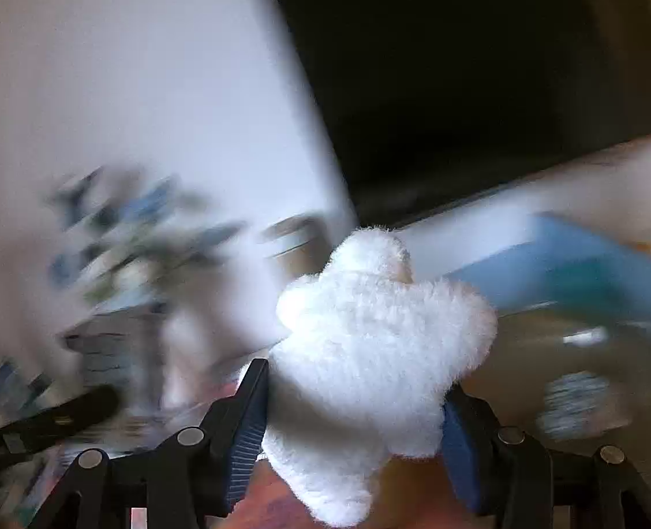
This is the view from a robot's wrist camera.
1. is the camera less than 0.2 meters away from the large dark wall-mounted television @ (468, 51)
nope
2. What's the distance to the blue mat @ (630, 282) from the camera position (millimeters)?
It's roughly 349 millimeters from the lens.
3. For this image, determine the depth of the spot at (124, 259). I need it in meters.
Roughly 0.45 meters.
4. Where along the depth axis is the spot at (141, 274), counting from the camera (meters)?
I'd estimate 0.45 meters.
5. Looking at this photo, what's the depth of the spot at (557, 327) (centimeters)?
32 centimeters.
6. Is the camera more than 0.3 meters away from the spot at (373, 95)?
yep
